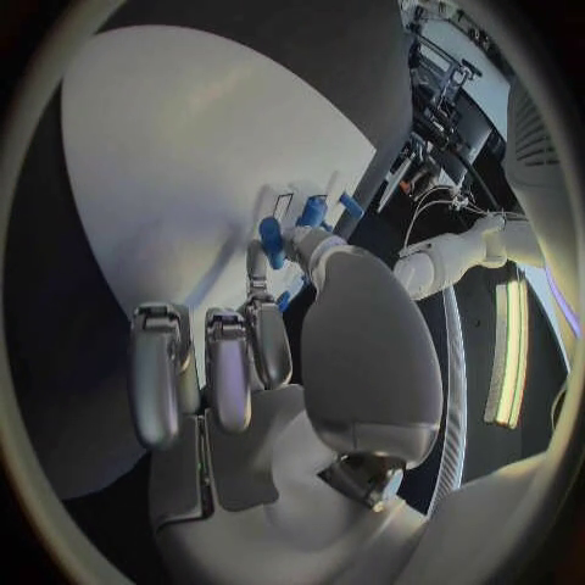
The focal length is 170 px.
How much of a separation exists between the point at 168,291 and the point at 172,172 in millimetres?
65

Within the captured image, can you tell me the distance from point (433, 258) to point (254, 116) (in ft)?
1.478

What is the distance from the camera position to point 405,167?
105.2 centimetres

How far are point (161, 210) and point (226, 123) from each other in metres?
0.047

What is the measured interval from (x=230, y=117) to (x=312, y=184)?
11.8cm

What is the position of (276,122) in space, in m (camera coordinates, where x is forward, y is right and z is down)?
(0.081, -0.007, -0.085)

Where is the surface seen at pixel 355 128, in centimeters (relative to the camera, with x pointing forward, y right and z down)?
(15.0, 8.1, -15.7)

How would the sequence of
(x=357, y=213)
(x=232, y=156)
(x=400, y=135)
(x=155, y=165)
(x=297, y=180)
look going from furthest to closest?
(x=400, y=135), (x=357, y=213), (x=297, y=180), (x=232, y=156), (x=155, y=165)

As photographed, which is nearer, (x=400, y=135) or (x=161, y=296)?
(x=161, y=296)

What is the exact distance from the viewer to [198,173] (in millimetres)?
68

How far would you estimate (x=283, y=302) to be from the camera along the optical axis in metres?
0.361

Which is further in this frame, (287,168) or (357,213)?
(357,213)

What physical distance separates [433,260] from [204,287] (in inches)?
18.58

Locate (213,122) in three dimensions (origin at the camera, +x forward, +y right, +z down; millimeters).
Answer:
(57, -35, -64)

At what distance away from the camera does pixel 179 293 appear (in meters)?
0.105

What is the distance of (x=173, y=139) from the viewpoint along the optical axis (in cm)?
4.8

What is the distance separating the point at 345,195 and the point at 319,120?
142 mm

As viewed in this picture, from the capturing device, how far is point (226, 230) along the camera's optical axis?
0.110 m

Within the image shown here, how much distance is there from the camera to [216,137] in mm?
63

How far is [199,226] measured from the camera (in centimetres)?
8.9

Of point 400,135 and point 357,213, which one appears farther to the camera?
point 400,135

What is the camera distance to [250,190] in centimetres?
10.5

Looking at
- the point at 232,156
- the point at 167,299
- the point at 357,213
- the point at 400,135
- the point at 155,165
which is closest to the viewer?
the point at 155,165
